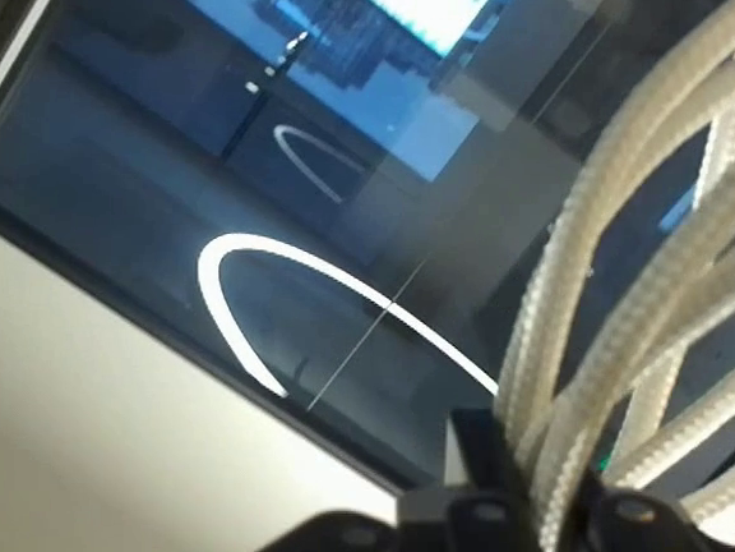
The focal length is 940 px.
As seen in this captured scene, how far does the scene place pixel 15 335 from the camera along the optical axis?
2457mm

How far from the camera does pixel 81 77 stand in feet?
7.98

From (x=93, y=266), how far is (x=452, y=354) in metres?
1.03

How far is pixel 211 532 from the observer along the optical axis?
2.58 m

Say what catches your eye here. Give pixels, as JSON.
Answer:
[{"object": "rope", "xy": [731, 210]}]

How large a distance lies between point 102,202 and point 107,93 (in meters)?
0.29

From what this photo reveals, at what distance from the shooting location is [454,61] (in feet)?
7.95

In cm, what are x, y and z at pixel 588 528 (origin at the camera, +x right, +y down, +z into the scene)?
(3.1, 3.6, 13.1)

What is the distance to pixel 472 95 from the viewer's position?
8.099ft

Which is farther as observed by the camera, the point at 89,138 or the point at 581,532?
the point at 89,138

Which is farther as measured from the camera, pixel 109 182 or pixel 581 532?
pixel 109 182

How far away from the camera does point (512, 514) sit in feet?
0.42

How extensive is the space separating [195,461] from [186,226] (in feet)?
2.12

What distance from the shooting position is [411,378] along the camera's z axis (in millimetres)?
2691

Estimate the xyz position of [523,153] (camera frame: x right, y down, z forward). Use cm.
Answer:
(40.9, -31.7, 249.8)

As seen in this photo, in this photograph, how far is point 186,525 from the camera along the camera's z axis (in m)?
2.58

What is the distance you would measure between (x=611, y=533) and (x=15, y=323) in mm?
2517
